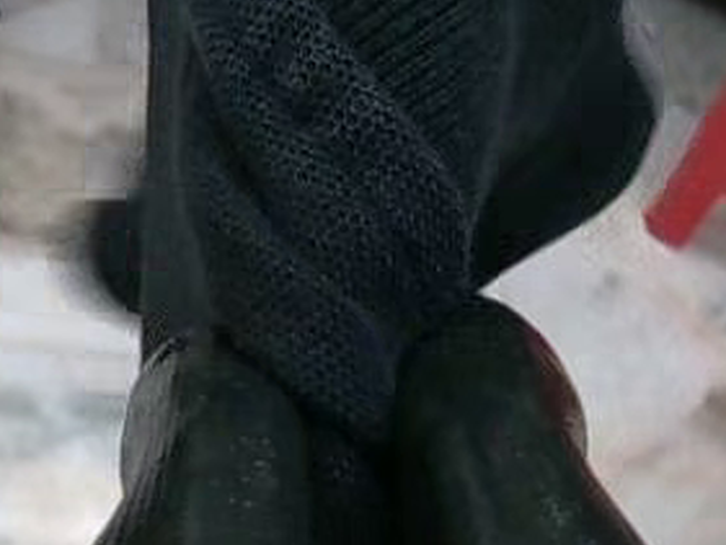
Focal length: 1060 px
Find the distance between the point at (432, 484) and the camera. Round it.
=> 7 centimeters
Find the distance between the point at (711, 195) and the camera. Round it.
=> 114 centimeters
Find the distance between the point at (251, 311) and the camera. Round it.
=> 8 centimeters
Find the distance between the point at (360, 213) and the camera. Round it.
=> 8 centimeters
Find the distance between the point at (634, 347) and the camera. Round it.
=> 108 centimeters
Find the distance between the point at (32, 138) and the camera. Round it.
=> 120 centimeters
